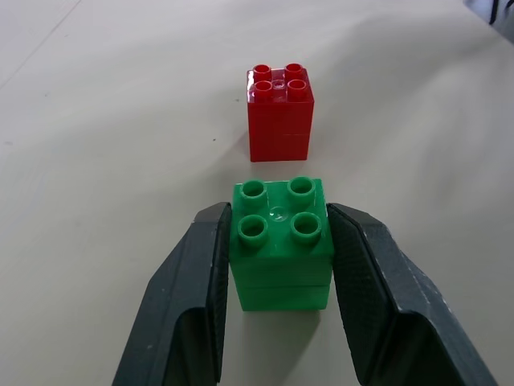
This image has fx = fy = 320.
Q1. Starting at the camera, which would the arm touch after the longer straight move, the green cube @ (281, 239) or the red cube @ (279, 96)?
1: the red cube 2: the green cube
A1. 1: the red cube

Q2. Using a camera frame where z increases straight out from the lens, is the z value of the red cube @ (279, 96) larger than that of the green cube @ (281, 239)?
1: yes 2: no
A2. 1: yes

